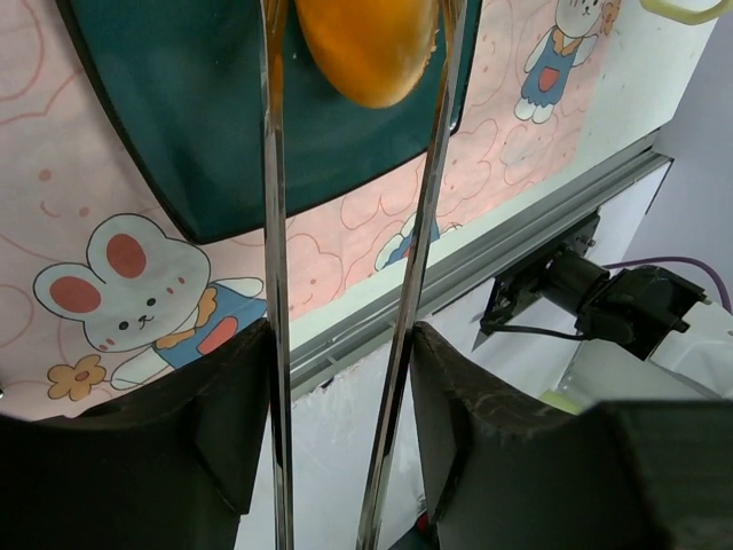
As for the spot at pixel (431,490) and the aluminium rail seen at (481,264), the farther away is the aluminium rail seen at (481,264).
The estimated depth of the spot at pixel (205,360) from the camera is 10.5 cm.
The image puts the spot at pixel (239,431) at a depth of 10.5 cm.
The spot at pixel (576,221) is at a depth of 53.2 cm.
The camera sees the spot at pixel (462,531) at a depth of 7.9 cm.
